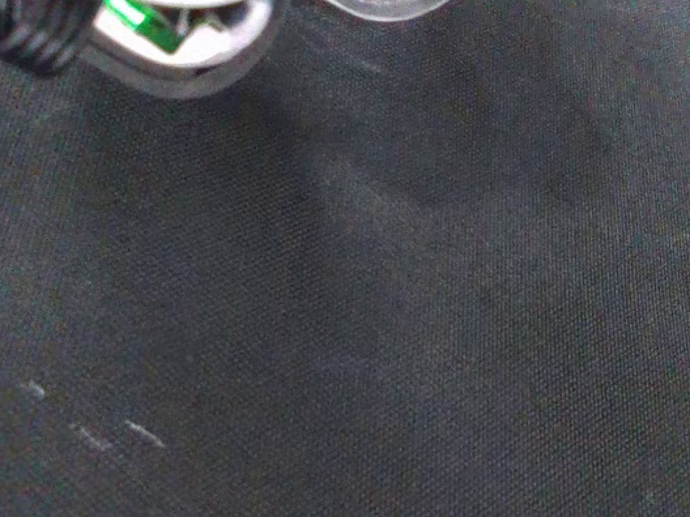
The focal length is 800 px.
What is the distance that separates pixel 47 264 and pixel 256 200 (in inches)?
1.24

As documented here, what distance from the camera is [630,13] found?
0.17 meters

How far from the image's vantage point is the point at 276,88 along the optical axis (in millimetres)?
134

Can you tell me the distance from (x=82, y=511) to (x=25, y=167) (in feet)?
0.16

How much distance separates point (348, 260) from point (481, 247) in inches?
0.93

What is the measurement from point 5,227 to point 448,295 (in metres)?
0.07

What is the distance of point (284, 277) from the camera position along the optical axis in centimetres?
12.1

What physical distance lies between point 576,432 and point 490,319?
2.2 cm

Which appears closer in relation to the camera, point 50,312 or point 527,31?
point 50,312

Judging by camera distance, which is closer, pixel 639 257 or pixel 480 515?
pixel 480 515

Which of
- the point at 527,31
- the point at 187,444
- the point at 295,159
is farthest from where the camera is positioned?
the point at 527,31

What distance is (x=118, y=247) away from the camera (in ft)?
0.38

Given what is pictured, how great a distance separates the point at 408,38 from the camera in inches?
5.76

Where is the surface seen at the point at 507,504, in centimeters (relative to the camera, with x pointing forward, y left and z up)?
(11.6, -2.4, -3.6)

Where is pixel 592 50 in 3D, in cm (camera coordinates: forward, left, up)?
(15.8, -4.9, 4.1)

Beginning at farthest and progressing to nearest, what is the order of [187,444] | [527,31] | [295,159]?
[527,31]
[295,159]
[187,444]

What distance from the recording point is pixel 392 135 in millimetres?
137

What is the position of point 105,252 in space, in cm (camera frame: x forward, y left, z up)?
(11.5, 3.4, 0.1)

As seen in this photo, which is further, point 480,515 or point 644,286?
point 644,286

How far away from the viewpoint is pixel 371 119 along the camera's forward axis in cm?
13.7

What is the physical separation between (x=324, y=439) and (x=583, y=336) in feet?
0.16

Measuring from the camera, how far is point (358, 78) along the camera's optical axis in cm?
14.0

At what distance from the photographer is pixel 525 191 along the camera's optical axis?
0.458 feet
